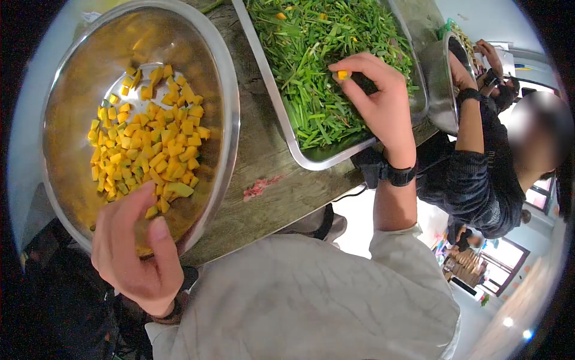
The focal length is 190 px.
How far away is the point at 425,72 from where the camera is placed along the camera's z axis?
267 mm

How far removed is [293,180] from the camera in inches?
11.21

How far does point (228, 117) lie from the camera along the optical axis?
0.134 meters

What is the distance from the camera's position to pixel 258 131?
0.823 feet

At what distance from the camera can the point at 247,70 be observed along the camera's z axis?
0.225 m

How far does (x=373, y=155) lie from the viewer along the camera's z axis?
0.261 meters

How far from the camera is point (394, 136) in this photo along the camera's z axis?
21.1 centimetres

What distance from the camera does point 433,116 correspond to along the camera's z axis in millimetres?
315

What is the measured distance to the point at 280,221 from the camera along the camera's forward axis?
295mm

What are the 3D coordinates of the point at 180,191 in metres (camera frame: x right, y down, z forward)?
(-0.131, 0.019, 0.195)
